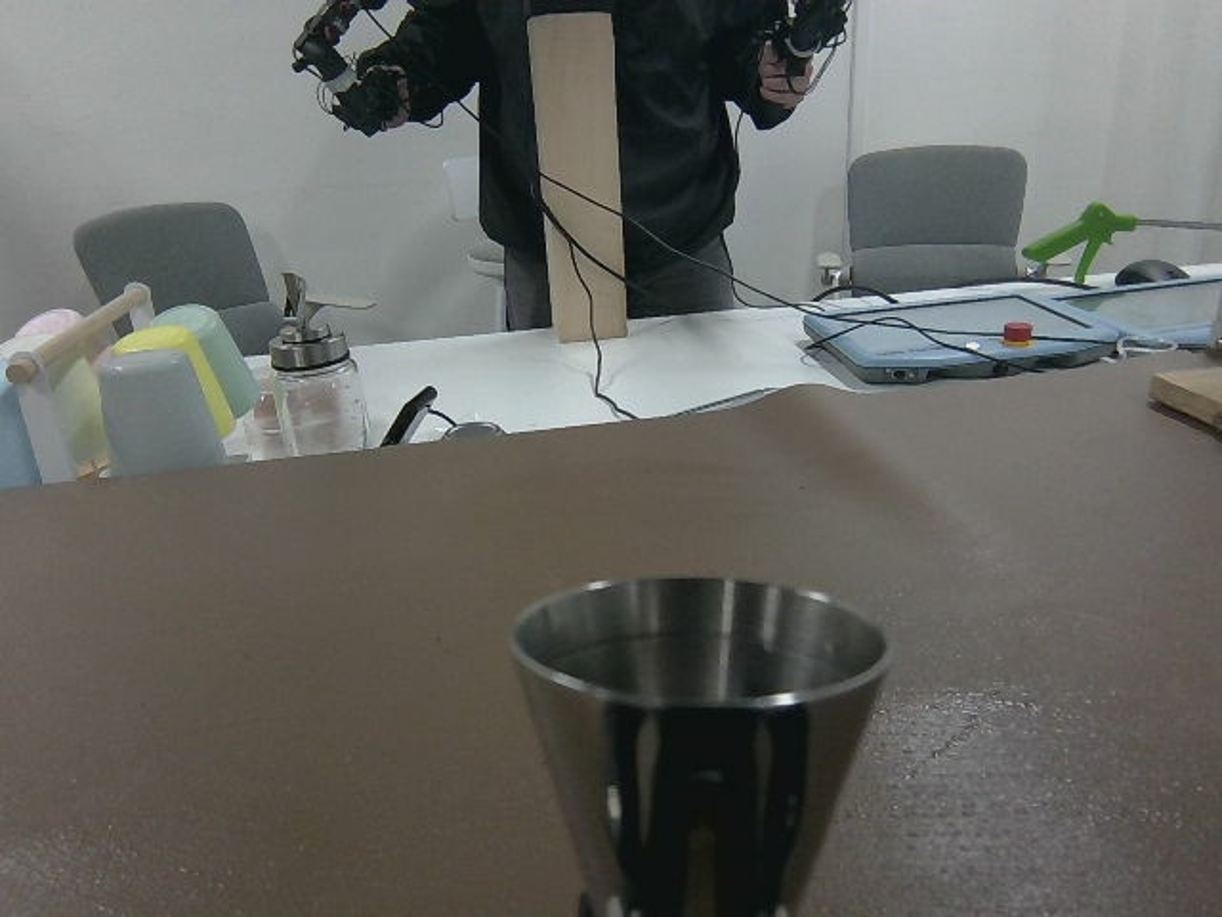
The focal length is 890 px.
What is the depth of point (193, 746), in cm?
31.7
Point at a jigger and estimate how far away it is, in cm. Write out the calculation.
Location: (684, 803)
Edges: (545, 747), (854, 747)
Size in pixels = 854 - 545 = 309 px
Physical size ~ 6.1 cm
Depth = focal length * physical size / size in pixels = 890 * 6.1 / 309 = 17.6 cm
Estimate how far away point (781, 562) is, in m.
0.415
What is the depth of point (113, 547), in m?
0.467
